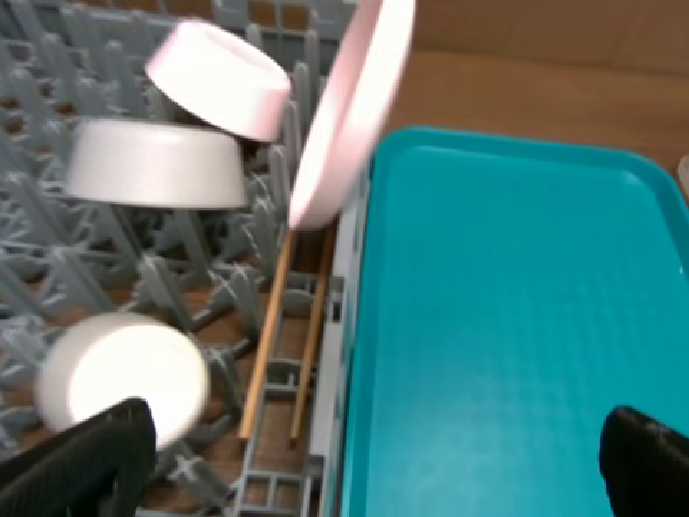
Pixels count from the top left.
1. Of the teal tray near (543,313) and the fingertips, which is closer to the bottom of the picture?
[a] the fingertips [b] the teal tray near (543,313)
a
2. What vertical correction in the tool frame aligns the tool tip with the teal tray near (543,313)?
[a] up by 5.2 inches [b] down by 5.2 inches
b
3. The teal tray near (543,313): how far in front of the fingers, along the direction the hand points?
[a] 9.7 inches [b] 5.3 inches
a
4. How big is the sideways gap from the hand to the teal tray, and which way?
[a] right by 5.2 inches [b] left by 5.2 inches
a
